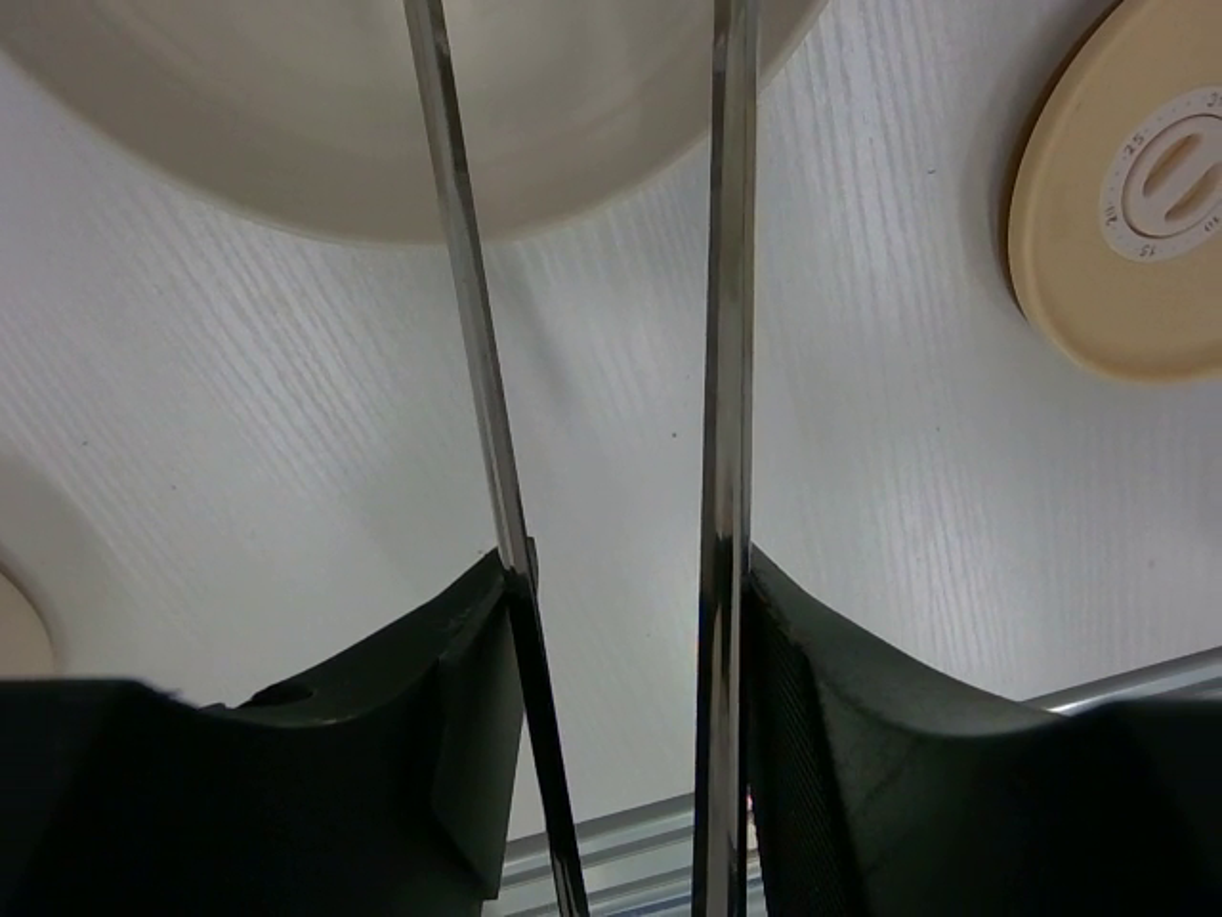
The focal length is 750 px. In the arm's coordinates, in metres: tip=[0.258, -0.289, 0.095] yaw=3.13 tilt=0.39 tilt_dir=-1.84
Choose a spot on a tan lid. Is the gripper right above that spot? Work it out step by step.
Tan lid: pixel (1117, 190)
Going straight down, the gripper lands at: (600, 393)
Error right in the picture ≈ 0.135 m
Error up in the picture ≈ 0.056 m
Picture right, in the arm's axes = (cos(yaw), sin(yaw)) = (cos(3.13), sin(3.13)) = (-1.000, 0.012)
Picture up, in the arm's axes = (-sin(yaw), cos(yaw)) = (-0.012, -1.000)
Move = error right · picture right + error up · picture up = 0.135 · (-1.000, 0.012) + 0.056 · (-0.012, -1.000) = (-0.136, -0.054) m
Target = tip + move = (0.258, -0.289) + (-0.136, -0.054) = (0.122, -0.343) m
Length of the move = √((-0.136)² + (-0.054)²) = 0.146 m
Lined up (within 0.02 m)? 0.146 ≥ 0.02, so no
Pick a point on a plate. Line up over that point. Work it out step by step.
Plate: pixel (277, 106)
Going straight down, the gripper lands at: (600, 393)
Error right in the picture ≈ -0.072 m
Error up in the picture ≈ 0.080 m
Picture right, in the arm's axes = (cos(yaw), sin(yaw)) = (cos(3.13), sin(3.13)) = (-1.000, 0.012)
Picture up, in the arm's axes = (-sin(yaw), cos(yaw)) = (-0.012, -1.000)
Move = error right · picture right + error up · picture up = -0.072 · (-1.000, 0.012) + 0.080 · (-0.012, -1.000) = (0.071, -0.081) m
Target = tip + move = (0.258, -0.289) + (0.071, -0.081) = (0.329, -0.370) m
Length of the move = √(0.071² + (-0.081)²) = 0.108 m
Already lined up (within 0.02 m)? 0.108 ≥ 0.02, so no
